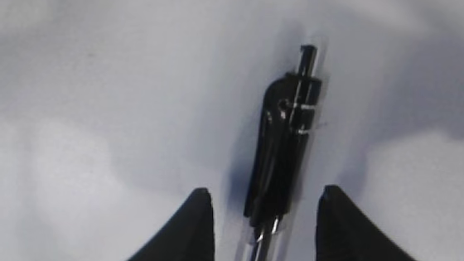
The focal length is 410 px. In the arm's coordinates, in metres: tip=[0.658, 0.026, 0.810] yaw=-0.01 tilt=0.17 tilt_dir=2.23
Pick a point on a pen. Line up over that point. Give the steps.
Pen: at (292, 96)
Spot straight below the gripper: (263, 195)
Error right in the image ≈ 0.008 m
Error up in the image ≈ 0.030 m
Image right, in the arm's axes = (cos(yaw), sin(yaw)) = (cos(-0.01), sin(-0.01)) = (1.000, -0.010)
Image up, in the arm's axes = (-sin(yaw), cos(yaw)) = (0.010, 1.000)
Move = error right × image right + error up × image up = 0.008 × (1.000, -0.010) + 0.030 × (0.010, 1.000) = (0.008, 0.030) m
Goal = tip + move = (0.658, 0.026) + (0.008, 0.030) = (0.666, 0.056) m
Length of the move = √(0.008² + 0.030²) = 0.031 m
Lined up before the move (within 0.02 m)? 0.031 ≥ 0.02, so no
